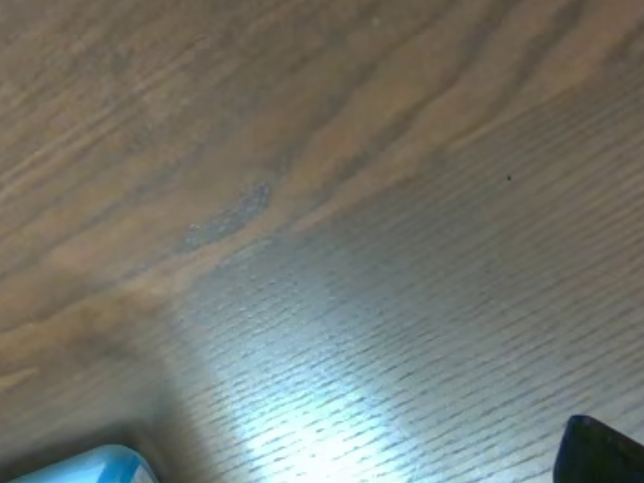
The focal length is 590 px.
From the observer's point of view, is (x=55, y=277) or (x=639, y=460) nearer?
(x=639, y=460)

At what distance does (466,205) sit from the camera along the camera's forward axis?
0.255 meters

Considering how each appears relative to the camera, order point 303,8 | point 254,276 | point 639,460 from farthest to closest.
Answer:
1. point 254,276
2. point 303,8
3. point 639,460

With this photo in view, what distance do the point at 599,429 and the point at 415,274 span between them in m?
0.172

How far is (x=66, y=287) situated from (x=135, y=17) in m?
0.126

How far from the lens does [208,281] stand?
265 mm

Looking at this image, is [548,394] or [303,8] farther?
[548,394]

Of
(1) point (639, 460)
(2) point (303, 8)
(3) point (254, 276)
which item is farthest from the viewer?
(3) point (254, 276)

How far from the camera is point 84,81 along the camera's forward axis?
24.8 cm

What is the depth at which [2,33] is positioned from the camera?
245mm

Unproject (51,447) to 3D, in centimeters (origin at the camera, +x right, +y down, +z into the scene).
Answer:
(-13.6, 10.4, 28.4)

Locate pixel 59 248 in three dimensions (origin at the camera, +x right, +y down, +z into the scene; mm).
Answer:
(-122, 3, 264)

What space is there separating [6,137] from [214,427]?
16.6 centimetres

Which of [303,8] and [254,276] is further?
[254,276]

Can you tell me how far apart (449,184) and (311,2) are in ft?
0.308

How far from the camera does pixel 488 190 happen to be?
0.253 metres

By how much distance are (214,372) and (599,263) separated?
0.174 meters

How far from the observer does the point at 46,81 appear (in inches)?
9.80

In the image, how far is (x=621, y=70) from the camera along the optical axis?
24.3 cm

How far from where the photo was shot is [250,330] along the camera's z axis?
0.269 meters

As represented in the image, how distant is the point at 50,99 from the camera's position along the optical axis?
0.821 ft

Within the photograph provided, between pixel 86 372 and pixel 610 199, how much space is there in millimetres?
245

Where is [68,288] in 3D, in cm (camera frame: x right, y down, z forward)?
(-11.9, 2.2, 26.8)
